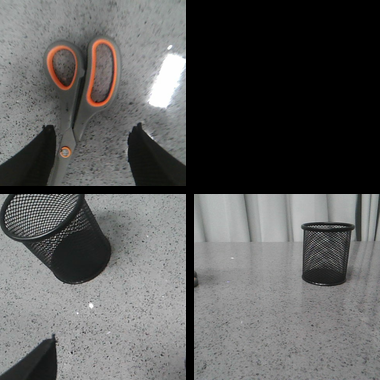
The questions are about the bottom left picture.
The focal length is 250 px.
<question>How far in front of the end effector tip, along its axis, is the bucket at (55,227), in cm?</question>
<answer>The bucket at (55,227) is 12.9 cm ahead.</answer>
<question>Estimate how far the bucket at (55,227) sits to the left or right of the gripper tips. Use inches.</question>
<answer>It comes to 2.3 in to the left.</answer>
